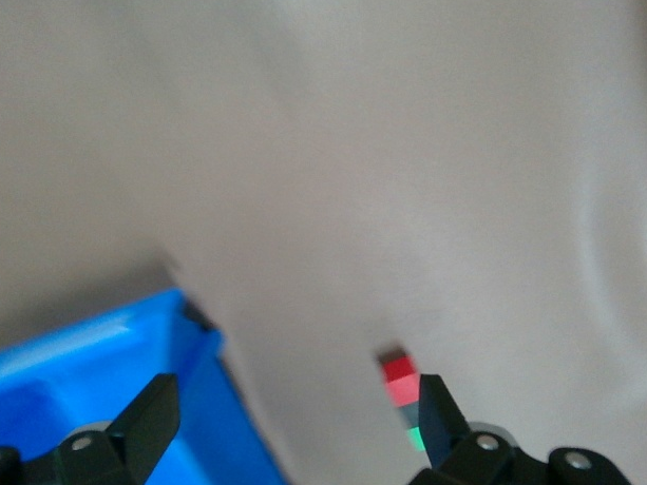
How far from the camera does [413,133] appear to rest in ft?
1.258

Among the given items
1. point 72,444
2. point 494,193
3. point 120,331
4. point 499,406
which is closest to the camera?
point 72,444

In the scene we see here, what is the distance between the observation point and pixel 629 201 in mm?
387

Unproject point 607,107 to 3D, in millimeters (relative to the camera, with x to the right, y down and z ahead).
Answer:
(257, -123, 367)

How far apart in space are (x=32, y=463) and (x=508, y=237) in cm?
40.4

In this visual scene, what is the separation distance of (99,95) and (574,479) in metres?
0.451

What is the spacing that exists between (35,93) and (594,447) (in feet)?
2.329

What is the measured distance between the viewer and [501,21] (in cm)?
35.2

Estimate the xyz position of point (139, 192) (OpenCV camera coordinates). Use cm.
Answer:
(-18.8, -5.1, 41.7)

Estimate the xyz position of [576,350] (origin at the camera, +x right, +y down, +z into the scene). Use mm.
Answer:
(273, 117, 435)

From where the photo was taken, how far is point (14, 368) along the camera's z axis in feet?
1.149

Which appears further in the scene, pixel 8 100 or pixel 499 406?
pixel 499 406

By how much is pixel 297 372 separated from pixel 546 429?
0.963 ft

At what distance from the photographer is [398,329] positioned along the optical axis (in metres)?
0.443

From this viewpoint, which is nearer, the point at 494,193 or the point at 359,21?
the point at 359,21

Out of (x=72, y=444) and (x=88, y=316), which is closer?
(x=72, y=444)

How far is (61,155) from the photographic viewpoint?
0.411 m

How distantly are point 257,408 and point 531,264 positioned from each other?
13.47 inches

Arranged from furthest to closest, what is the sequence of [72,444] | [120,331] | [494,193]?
[494,193] → [120,331] → [72,444]

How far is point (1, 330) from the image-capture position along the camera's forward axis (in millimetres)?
475

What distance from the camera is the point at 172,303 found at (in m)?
0.381

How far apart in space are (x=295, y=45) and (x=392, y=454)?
460 mm

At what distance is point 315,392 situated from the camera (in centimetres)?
47.1
